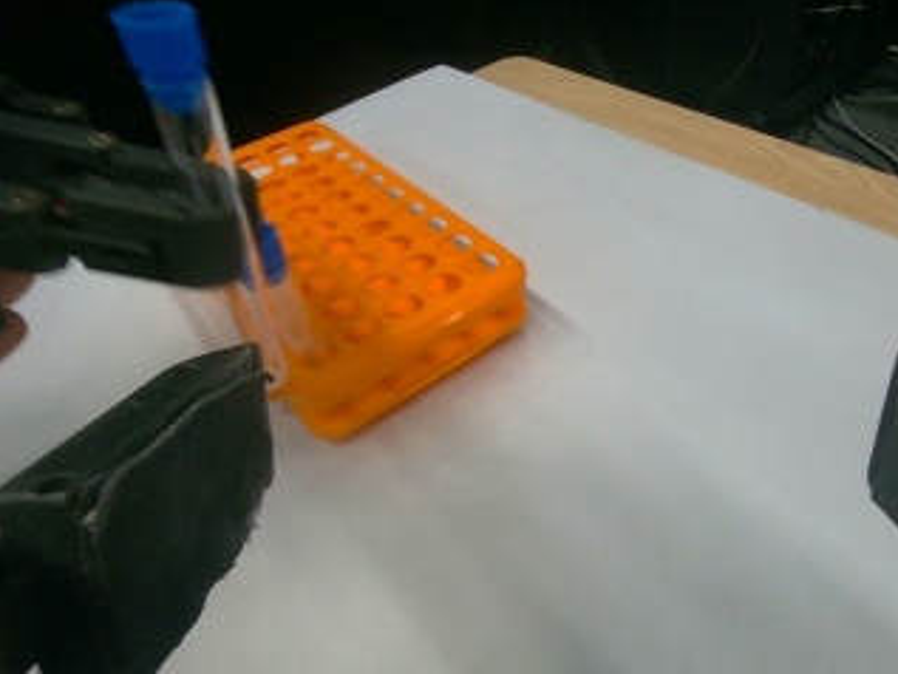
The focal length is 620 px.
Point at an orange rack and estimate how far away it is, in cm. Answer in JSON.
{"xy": [409, 281], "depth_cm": 29.9}
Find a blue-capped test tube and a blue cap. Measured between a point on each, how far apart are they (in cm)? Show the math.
Blue-capped test tube: at (182, 100), depth: about 13.9 cm
Blue cap: at (174, 55), depth: about 13.2 cm
Offset in the image plane: about 0.7 cm
Depth offset = 13.9 - 13.2 = 0.7 cm
Distance = sqrt(offset in the image plane^2 + depth offset^2) = sqrt(0.7^2 + 0.7^2) = 1.0 cm
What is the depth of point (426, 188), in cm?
45.0
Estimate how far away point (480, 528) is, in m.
0.255
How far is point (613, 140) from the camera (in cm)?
47.0
